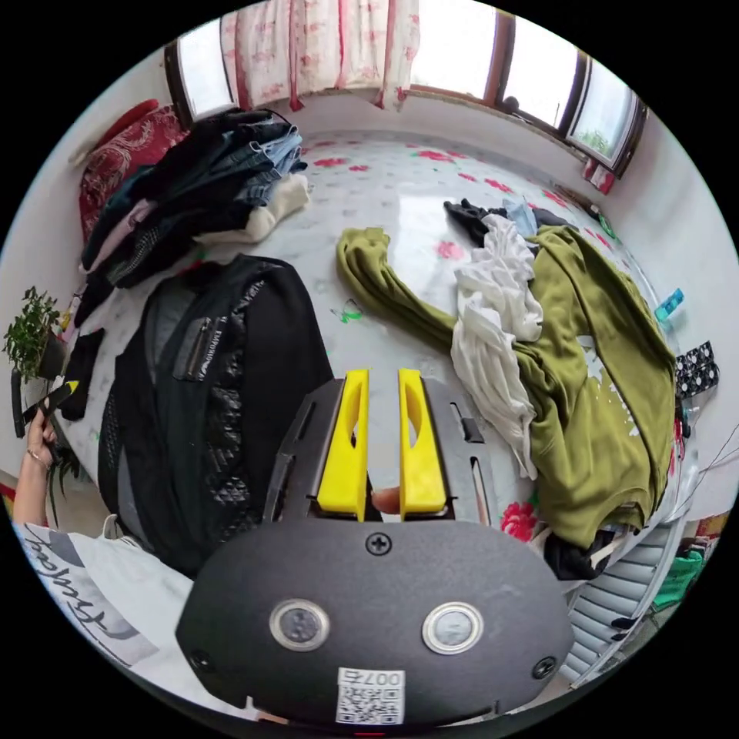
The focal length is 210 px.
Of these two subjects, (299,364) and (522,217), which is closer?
(299,364)

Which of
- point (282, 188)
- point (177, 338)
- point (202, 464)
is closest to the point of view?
point (202, 464)

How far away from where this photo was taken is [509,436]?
0.333 m

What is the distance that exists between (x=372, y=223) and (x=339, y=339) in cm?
41.0

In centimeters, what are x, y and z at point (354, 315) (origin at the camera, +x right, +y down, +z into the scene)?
(-3.2, -12.1, 42.3)

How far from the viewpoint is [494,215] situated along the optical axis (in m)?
0.483

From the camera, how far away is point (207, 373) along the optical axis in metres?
0.358

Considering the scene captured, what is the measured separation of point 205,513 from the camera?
0.886 ft

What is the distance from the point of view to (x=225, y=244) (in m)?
0.531

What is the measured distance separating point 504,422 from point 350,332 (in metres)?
0.331

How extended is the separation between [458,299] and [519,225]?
534mm

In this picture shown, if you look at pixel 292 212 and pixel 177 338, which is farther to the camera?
pixel 292 212

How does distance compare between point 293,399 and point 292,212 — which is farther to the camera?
point 292,212

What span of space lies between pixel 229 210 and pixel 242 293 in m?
0.262

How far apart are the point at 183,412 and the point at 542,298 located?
79.6cm

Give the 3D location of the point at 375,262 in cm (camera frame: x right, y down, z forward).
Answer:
(1.0, -23.7, 41.6)

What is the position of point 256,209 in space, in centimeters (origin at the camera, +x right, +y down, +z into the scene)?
(-32.1, -46.6, 45.0)

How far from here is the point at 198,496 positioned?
280 mm

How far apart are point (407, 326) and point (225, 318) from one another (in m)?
0.390

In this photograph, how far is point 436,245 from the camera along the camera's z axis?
1.682 ft

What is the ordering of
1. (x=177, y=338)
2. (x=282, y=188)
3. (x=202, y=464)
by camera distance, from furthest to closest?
(x=282, y=188) → (x=177, y=338) → (x=202, y=464)

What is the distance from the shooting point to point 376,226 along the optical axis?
1.767 feet

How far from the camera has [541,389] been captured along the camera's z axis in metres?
0.311
